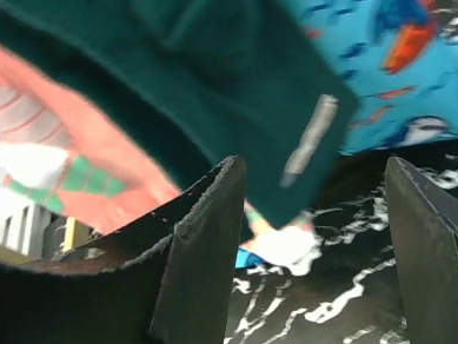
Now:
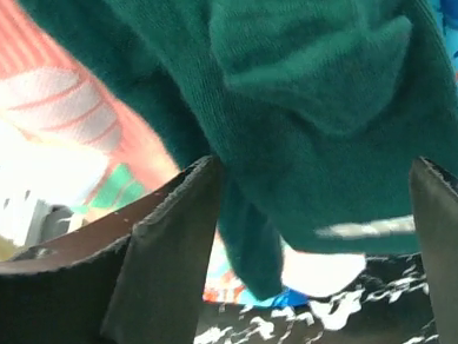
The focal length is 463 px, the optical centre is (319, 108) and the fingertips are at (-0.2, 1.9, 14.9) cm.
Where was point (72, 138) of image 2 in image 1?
[27, 138]
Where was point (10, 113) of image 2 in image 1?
out of view
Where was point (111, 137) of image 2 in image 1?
[60, 135]
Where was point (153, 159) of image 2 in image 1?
[105, 152]
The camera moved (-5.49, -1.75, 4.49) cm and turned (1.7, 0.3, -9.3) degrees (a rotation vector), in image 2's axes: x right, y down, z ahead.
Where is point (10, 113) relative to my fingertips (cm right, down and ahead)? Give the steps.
In image 1: out of view, so can't triangulate
Depth ≈ 19.2 cm
Right of the camera ≈ -13.0 cm
Down from the camera ≈ 0.2 cm
Offset = (right, down, depth) - fingertips = (-13.0, 0.2, 19.2) - (-0.2, 1.9, 14.9) = (-12.8, -1.7, 4.3) cm
Between the fingers? no
